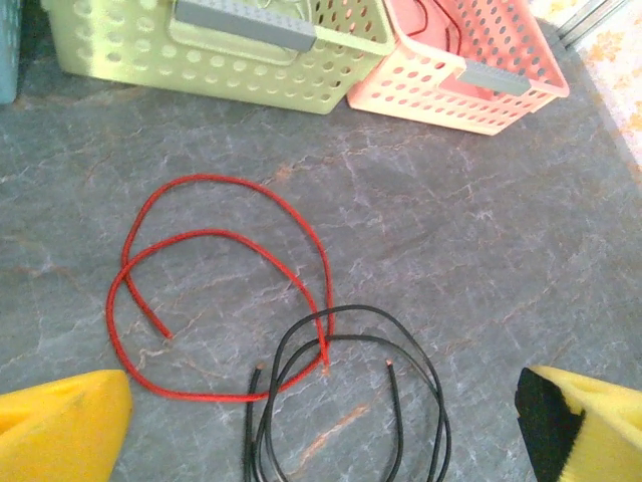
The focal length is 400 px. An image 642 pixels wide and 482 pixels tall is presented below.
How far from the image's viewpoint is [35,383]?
0.18 meters

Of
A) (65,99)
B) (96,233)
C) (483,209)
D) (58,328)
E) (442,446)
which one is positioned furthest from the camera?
(483,209)

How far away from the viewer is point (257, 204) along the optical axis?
0.27 metres

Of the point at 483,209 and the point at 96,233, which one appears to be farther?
the point at 483,209

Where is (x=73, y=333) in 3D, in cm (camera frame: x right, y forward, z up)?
(-12.0, 19.3, -4.5)

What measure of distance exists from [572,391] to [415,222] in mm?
261

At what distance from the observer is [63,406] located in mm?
73

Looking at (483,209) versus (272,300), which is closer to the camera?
(272,300)

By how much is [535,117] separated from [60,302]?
0.55 m

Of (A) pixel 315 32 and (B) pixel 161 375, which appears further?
(A) pixel 315 32

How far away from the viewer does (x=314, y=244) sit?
0.28 metres

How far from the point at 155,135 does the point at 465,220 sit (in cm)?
26.8

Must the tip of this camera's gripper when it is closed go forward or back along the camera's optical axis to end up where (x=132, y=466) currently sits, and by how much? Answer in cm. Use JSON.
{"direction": "forward", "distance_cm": 9.0}

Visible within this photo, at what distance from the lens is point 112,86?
25.4 cm

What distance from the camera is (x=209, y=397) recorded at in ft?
0.67

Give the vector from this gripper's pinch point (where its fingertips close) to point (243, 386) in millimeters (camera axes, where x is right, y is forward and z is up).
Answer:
(-42, 125, -45)

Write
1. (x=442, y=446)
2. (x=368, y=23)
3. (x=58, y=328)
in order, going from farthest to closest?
(x=368, y=23)
(x=442, y=446)
(x=58, y=328)

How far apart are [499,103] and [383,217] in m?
0.17

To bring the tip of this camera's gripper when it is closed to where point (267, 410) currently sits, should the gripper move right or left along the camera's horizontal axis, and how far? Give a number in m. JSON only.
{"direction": "left", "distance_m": 0.027}

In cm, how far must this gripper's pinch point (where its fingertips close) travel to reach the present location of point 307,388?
15.1

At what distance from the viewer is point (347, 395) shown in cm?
24.4

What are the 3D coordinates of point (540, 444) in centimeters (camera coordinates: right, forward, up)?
(4.8, 8.4, -4.4)

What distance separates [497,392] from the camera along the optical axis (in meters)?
0.30

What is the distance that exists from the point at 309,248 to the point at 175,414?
0.13 metres

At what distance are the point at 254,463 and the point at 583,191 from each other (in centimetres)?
49.2

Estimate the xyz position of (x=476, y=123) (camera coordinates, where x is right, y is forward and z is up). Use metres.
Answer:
(0.164, 0.400, 0.121)

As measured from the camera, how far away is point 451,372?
0.940 ft
